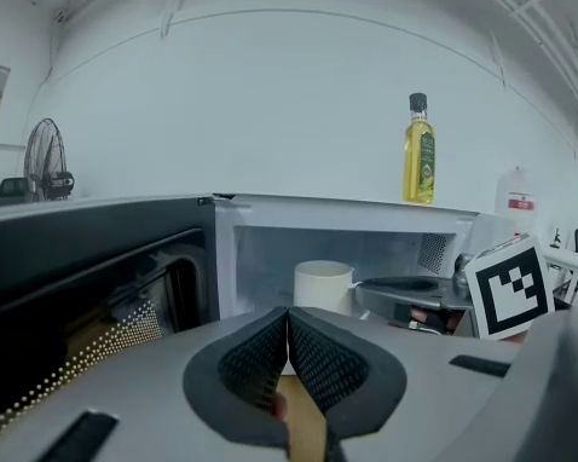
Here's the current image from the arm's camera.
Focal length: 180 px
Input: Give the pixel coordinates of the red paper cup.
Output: I can't find the red paper cup in this picture.
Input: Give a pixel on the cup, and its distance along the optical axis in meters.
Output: (322,283), 0.211m
